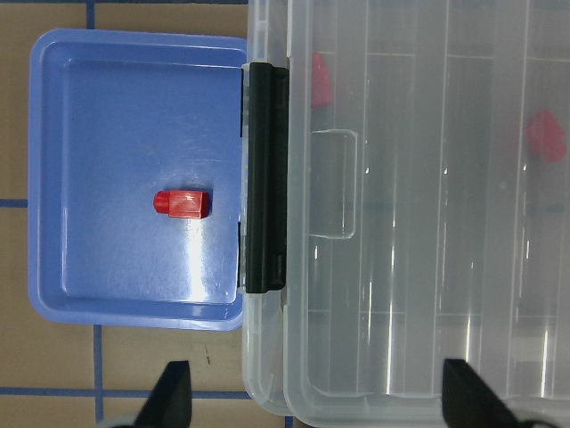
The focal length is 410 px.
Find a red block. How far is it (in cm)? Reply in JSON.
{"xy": [183, 203], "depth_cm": 46.6}
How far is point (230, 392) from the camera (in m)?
0.512
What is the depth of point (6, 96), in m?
0.490
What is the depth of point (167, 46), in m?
0.463
